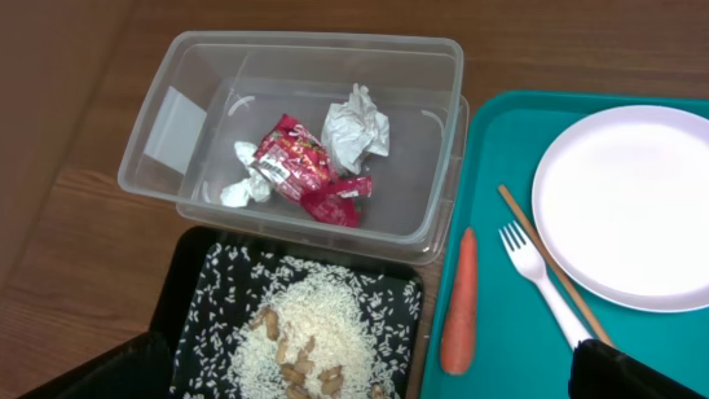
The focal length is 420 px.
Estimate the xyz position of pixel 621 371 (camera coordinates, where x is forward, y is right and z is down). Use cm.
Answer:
(7.5, 5.0, 3.2)

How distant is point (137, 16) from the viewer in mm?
654

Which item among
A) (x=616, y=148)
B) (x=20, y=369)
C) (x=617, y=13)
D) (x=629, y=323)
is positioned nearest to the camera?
(x=629, y=323)

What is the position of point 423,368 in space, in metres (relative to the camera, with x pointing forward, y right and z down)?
(0.375, 0.063, 0.153)

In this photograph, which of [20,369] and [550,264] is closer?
[550,264]

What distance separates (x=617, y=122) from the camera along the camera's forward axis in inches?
15.03

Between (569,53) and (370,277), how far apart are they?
315 mm

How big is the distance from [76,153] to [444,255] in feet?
1.718

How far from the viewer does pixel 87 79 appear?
623mm

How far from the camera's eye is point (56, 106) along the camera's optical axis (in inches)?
23.36

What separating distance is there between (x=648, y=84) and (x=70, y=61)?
2.356ft

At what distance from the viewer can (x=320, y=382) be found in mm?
393

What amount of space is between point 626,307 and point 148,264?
500mm

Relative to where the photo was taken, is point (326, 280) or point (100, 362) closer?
point (100, 362)

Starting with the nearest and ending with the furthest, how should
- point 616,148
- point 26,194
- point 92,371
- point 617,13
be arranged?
point 92,371 < point 616,148 < point 617,13 < point 26,194

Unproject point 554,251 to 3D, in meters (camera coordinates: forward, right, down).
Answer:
(0.365, 0.178, 0.047)

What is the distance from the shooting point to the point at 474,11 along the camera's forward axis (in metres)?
0.486

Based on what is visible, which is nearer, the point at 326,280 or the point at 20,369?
the point at 326,280

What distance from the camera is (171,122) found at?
461 mm

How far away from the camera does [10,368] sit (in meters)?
0.513

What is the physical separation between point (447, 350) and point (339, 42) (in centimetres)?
29.6

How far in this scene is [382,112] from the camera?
47.0cm

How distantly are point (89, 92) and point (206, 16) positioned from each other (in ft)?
0.670
